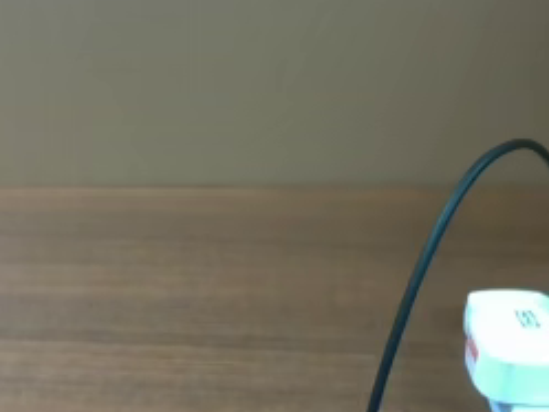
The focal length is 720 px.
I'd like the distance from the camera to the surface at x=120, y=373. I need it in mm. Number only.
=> 398
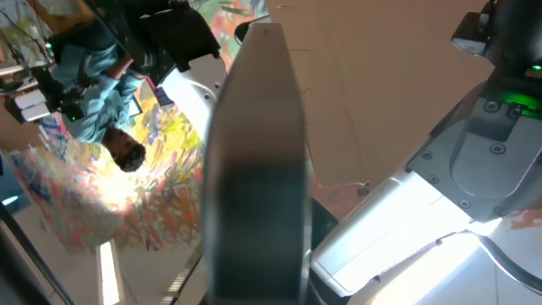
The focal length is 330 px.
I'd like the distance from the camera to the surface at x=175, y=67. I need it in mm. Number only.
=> 328
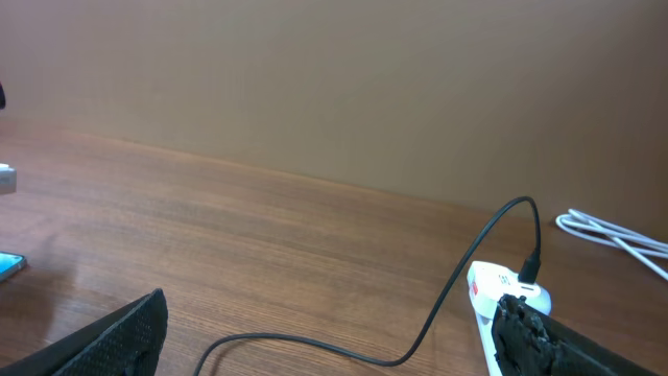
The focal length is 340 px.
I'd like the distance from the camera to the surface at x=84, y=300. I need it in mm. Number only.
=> 315
